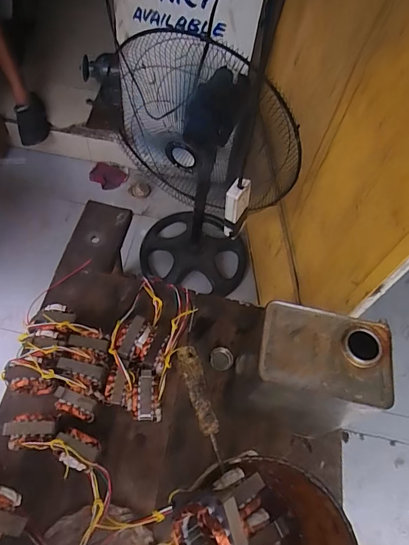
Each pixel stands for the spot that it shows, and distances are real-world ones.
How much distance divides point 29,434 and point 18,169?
157.5 centimetres

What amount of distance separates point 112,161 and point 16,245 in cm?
57.6

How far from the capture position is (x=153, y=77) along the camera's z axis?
0.926 metres

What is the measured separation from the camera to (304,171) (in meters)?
1.013

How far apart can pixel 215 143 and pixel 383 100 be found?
17.70 inches

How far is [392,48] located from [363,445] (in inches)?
47.41

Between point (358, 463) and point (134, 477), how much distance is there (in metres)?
1.002

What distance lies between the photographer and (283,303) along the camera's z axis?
0.525 m

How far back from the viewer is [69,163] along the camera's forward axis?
1.846 metres

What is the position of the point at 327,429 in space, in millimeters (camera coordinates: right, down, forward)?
(179, 230, 606)

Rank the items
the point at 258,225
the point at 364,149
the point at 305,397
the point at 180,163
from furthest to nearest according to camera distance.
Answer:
1. the point at 258,225
2. the point at 180,163
3. the point at 364,149
4. the point at 305,397

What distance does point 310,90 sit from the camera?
96.0 centimetres

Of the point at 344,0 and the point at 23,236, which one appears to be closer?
the point at 344,0

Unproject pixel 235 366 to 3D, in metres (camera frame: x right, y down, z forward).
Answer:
(0.051, 0.161, 0.704)

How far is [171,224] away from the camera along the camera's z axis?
1.725 metres

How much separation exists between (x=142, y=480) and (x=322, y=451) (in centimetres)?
29.5

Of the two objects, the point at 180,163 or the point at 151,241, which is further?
the point at 151,241

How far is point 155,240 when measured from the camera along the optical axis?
5.433 ft

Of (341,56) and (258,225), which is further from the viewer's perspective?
(258,225)

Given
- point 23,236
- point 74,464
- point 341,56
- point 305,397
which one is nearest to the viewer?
point 305,397

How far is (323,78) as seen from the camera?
2.942 ft

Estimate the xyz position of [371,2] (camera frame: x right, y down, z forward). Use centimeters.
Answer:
(28.6, -46.4, 69.8)

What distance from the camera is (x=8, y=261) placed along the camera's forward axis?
1.563m
